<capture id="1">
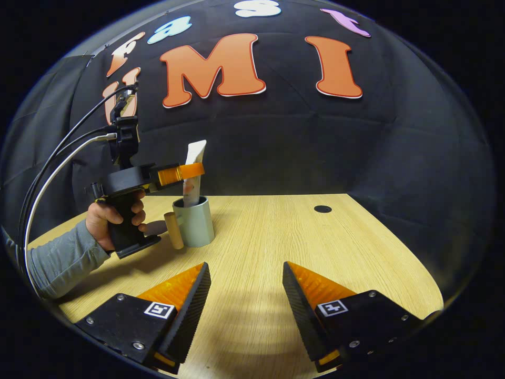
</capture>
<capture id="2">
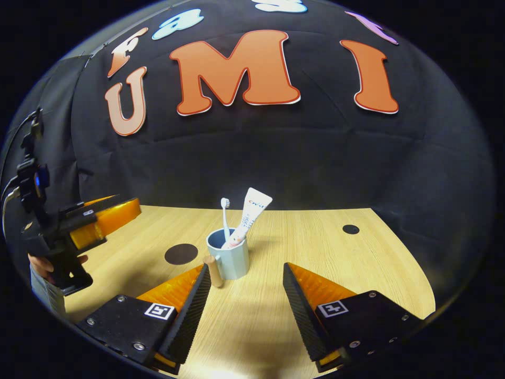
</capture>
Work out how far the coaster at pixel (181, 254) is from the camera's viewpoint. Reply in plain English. 0.392 metres or so.
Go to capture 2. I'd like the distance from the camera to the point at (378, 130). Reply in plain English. Roughly 0.372 metres.
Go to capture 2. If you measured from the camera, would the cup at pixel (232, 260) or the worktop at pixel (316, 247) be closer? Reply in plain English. Pretty sure it's the cup.
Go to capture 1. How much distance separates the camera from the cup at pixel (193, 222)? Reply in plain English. Roughly 0.317 metres from the viewpoint.
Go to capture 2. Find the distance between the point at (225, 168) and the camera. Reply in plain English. Maybe 0.541 metres.
